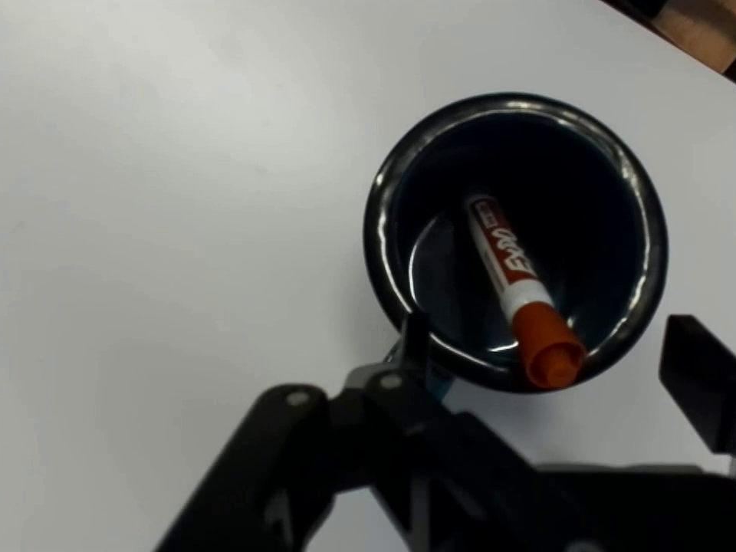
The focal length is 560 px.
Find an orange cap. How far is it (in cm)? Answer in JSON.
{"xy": [552, 349], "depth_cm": 17.3}
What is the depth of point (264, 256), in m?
0.272
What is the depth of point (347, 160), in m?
0.282
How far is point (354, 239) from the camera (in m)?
0.276
